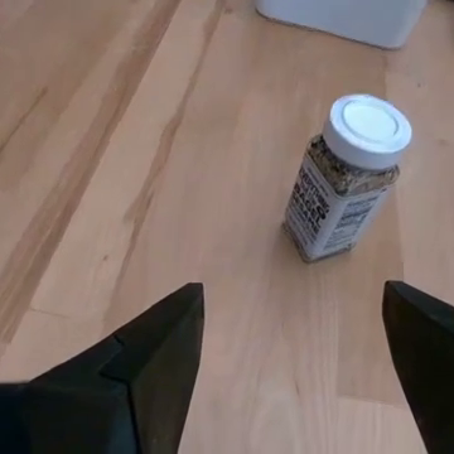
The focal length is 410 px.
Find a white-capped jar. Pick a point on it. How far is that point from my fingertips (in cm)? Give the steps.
Where the fingertips would meet: pixel (292, 298), depth ~ 10.9 cm
White-capped jar: pixel (348, 169), depth ~ 21.7 cm
Forward = object depth - fingertip depth = 21.7 - 10.9 = 10.8 cm
Right of the fingertips ~ 4.0 cm
Down from the fingertips ~ -5.0 cm
Total distance = sqrt(forward**2 + right**2 + down**2) = sqrt(10.8**2 + 4.0**2 + (-5.0)**2) = 12.6 cm
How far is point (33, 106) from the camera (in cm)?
33.2
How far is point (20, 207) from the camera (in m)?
0.276
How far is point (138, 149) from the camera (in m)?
0.321
